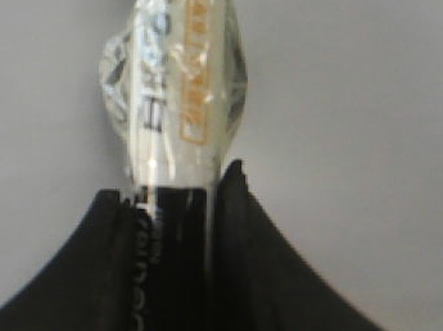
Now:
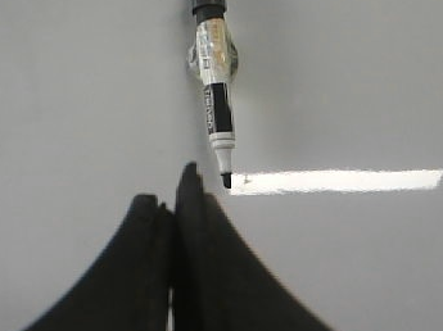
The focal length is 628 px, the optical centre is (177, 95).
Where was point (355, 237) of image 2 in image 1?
out of view
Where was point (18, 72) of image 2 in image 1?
out of view
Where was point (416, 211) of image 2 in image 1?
out of view
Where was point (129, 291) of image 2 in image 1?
on the gripper
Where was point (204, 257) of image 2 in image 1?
on the gripper
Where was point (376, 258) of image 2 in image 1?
out of view
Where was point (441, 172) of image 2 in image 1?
out of view
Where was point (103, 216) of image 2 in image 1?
out of view
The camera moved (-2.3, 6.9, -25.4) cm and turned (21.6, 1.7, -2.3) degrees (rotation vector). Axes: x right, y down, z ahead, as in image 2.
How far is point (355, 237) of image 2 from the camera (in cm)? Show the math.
Same point in image 1: out of view, so can't triangulate
Depth ≈ 35.9 cm
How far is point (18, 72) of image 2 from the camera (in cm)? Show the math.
Same point in image 1: out of view, so can't triangulate
Depth ≈ 38.6 cm
